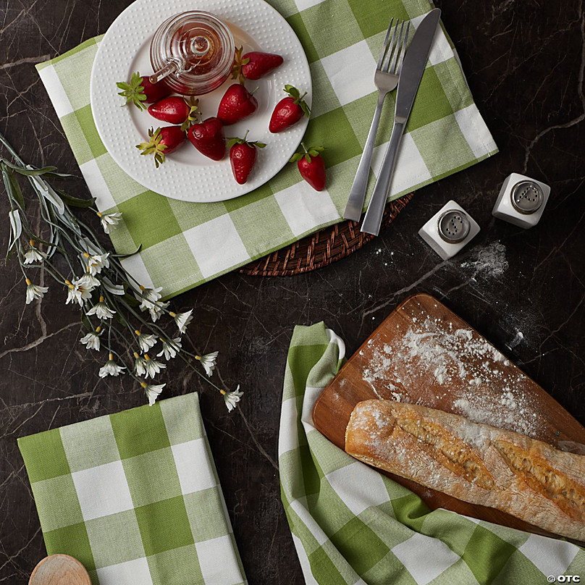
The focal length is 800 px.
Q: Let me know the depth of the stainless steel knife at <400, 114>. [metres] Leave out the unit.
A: 0.786
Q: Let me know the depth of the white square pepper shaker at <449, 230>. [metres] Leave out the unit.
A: 0.784
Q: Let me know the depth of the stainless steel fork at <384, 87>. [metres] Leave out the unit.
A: 0.788
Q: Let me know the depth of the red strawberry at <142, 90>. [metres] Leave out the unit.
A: 0.755
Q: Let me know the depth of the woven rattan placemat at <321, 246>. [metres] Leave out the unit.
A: 0.803
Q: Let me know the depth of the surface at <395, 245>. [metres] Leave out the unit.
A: 0.811
